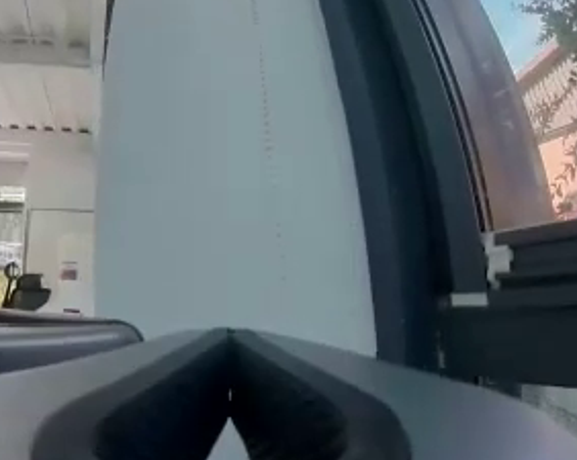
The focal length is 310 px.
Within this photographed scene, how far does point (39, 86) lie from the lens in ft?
7.118

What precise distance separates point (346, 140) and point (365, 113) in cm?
3.1

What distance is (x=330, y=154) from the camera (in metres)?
0.282

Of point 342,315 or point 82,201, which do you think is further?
point 82,201

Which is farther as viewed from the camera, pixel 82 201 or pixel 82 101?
pixel 82 201

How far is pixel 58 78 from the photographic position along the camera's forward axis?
2.131 m

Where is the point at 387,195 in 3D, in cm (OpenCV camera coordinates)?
(8.6, -2.9, 26.6)

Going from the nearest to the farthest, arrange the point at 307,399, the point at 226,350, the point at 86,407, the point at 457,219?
the point at 86,407
the point at 307,399
the point at 226,350
the point at 457,219

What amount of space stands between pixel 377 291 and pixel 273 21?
0.278 metres

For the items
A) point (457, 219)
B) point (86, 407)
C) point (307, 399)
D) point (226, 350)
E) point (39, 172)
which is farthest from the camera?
point (39, 172)

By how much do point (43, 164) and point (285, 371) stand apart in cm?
417.0

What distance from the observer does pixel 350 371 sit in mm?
87

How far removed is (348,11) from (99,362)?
0.359 meters

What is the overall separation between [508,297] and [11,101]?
391.7cm

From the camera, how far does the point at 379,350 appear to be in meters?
0.275

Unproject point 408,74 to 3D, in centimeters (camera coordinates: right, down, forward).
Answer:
(12.2, -14.8, 27.7)

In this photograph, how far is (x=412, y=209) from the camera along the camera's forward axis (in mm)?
273

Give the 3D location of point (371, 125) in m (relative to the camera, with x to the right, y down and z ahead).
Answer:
(0.078, -0.093, 0.274)

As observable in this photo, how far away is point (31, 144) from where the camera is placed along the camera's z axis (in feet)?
9.445

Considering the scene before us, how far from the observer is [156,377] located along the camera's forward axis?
75mm

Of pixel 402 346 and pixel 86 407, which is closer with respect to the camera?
pixel 86 407

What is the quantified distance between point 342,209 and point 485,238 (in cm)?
12.2

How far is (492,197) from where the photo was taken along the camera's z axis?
24.6 centimetres
